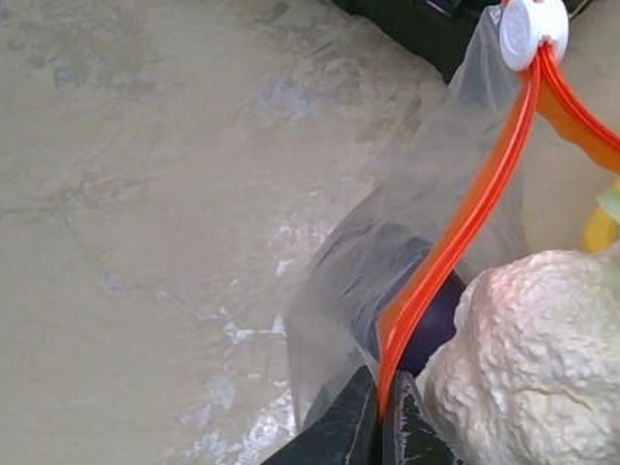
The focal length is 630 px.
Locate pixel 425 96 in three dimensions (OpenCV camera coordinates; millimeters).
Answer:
(79, -92, 421)

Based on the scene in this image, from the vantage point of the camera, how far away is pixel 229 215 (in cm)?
41.7

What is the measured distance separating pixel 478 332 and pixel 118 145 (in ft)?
1.209

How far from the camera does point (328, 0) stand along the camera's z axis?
462mm

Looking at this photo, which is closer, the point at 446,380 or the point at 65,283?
the point at 446,380

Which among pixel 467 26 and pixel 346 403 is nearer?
pixel 346 403

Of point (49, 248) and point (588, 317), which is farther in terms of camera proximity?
point (49, 248)

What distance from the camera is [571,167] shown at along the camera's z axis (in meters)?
0.384

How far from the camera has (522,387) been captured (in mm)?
117

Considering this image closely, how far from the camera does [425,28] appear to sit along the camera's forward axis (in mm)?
373

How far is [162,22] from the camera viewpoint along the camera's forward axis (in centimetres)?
48.1

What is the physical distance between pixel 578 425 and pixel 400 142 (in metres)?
0.319

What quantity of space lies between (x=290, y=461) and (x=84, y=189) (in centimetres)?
38.6

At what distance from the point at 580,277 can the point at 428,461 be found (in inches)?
2.19

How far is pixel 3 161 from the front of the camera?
462 millimetres

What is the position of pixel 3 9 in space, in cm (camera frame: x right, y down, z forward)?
(-21.9, -16.1, 51.0)

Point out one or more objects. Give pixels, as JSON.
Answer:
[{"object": "zip-top bag", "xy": [375, 260]}, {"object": "zipper", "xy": [477, 202]}]

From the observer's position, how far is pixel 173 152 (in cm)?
44.1
